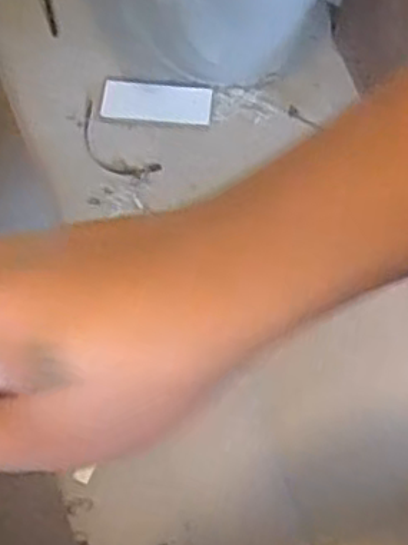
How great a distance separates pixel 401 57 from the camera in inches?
47.65

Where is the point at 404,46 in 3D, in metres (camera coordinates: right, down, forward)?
(0.290, -0.326, 1.193)

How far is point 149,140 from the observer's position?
138.0cm

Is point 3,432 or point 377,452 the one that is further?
point 377,452

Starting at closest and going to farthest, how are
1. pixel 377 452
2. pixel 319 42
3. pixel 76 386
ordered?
pixel 76 386, pixel 377 452, pixel 319 42

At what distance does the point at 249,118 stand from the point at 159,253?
1.17 metres

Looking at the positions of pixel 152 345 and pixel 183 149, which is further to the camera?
pixel 183 149

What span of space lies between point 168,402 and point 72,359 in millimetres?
31

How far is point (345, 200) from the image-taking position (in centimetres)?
25.6

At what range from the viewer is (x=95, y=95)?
1425mm

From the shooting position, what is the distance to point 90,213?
136.6 centimetres

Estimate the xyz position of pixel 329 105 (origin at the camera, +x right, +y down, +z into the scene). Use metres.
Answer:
(0.217, -0.288, 1.431)

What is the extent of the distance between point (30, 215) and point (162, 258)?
32.04 inches

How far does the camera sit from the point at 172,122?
1.39 meters

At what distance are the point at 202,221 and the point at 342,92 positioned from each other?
1.25 m

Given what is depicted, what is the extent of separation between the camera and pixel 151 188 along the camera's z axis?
53.41 inches

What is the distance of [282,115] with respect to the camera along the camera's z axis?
139.6cm

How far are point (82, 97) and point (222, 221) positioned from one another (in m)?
1.21

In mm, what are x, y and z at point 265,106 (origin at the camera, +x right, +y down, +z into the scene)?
(104, -279, 1400)

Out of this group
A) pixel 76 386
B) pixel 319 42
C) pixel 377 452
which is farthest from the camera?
pixel 319 42

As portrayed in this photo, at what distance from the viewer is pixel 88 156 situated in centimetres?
137.3

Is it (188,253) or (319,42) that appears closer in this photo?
(188,253)

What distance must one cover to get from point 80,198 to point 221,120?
0.27 meters
